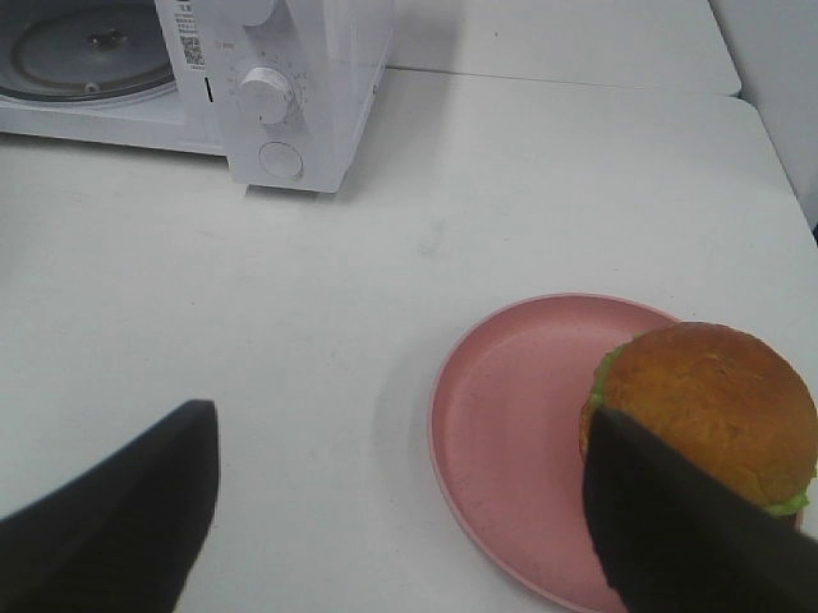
Question: I want to know the distance between the gripper fingertips and the burger seen at (702, 401).
[A] 227 mm
[B] 154 mm
Answer: A

Question: Quick one: fingertip distance to the pink plate seen at (511, 423)?
[A] 740 mm
[B] 1197 mm
[C] 457 mm
[D] 282 mm
Answer: D

